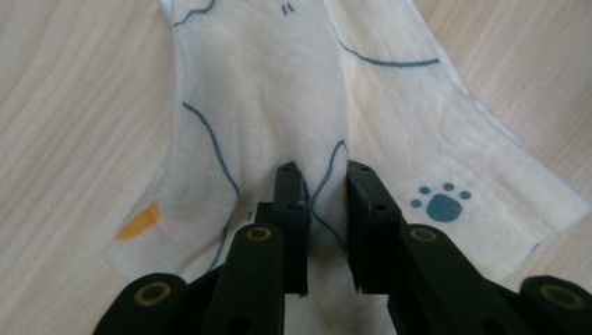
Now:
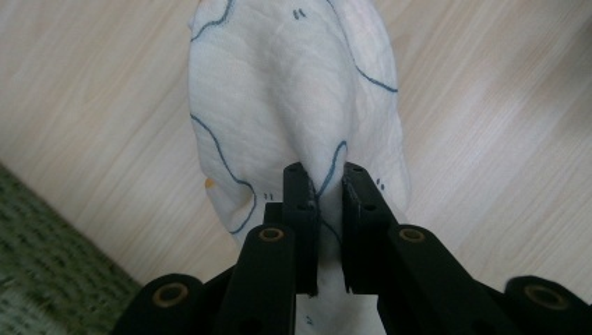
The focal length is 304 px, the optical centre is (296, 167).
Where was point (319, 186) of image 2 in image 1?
moved
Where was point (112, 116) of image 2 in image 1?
out of view
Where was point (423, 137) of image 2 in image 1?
hidden
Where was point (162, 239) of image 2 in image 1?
out of view
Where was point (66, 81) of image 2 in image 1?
out of view
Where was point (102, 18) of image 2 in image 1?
out of view
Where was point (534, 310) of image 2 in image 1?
on the gripper
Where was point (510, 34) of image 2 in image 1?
[562, 55]
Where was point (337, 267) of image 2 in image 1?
moved
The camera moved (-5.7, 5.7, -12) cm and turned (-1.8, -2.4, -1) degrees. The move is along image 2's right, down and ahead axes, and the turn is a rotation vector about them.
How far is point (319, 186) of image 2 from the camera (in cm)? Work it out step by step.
Match in image 1: it moved, so can't triangulate
Estimated depth ≈ 9.1 cm
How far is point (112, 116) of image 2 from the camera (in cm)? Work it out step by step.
Match in image 1: out of view, so can't triangulate
Estimated depth ≈ 24.7 cm
